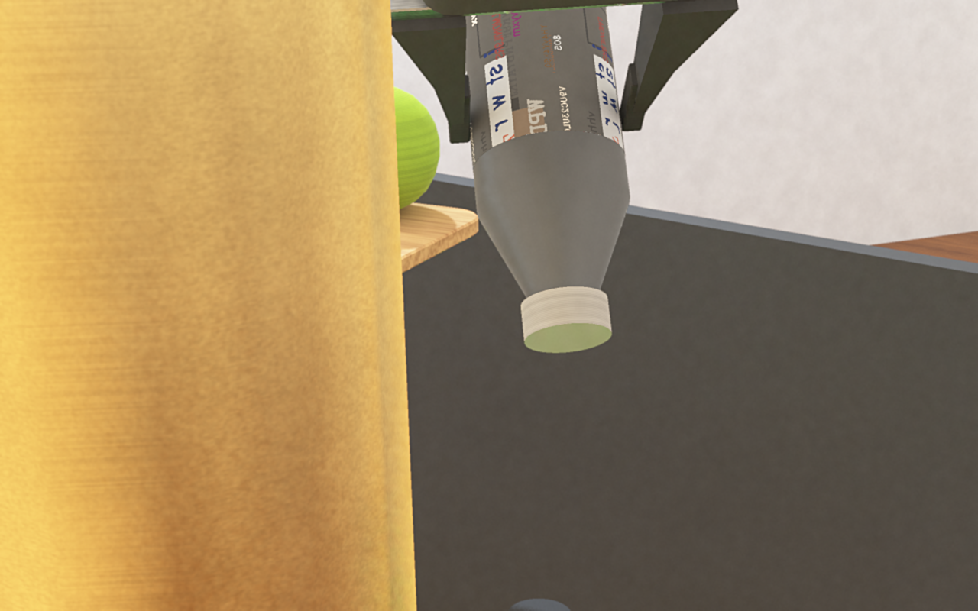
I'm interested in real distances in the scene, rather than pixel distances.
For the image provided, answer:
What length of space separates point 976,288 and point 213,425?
2.406ft

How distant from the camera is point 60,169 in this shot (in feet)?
0.670

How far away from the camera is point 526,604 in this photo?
743 mm

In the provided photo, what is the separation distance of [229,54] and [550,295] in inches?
12.78

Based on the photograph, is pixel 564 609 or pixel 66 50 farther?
pixel 564 609

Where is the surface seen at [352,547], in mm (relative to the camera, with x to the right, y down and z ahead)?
(-21, 38, 246)

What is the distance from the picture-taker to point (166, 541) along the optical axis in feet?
0.740

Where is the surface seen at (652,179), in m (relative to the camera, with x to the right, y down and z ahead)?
(0.453, -0.349, 4.337)

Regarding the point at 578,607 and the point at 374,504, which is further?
the point at 578,607

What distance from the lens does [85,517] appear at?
223mm

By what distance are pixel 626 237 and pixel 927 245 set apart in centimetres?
388.6

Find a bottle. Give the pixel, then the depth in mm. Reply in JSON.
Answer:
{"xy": [549, 164], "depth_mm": 526}

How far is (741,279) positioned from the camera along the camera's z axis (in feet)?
3.192

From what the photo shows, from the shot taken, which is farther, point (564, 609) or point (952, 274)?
point (952, 274)

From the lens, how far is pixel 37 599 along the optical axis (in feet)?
0.757

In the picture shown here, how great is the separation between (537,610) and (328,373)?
20.68 inches

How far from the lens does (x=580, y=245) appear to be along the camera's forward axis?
528 millimetres

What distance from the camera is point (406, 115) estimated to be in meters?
0.762
